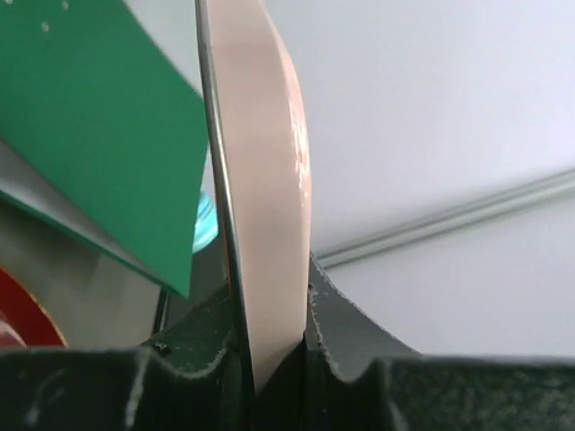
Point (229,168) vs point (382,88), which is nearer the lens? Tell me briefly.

Point (229,168), by the look of it.

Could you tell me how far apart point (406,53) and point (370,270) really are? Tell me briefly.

Close to 369mm.

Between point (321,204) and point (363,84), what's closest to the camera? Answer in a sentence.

Point (363,84) is the nearer one.

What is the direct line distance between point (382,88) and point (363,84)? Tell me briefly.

About 26mm apart.

